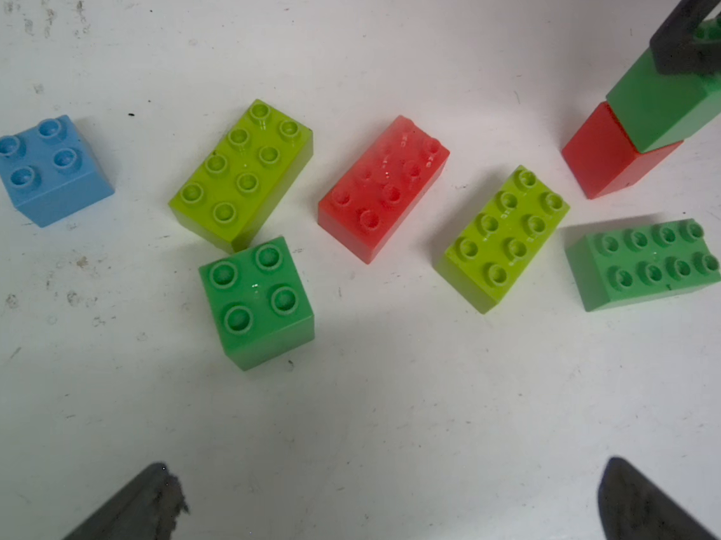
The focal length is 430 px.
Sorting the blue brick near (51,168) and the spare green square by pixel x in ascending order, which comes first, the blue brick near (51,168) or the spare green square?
the blue brick
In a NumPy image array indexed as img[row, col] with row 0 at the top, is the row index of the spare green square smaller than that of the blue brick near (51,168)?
no
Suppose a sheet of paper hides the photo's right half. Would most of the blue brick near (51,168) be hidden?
no
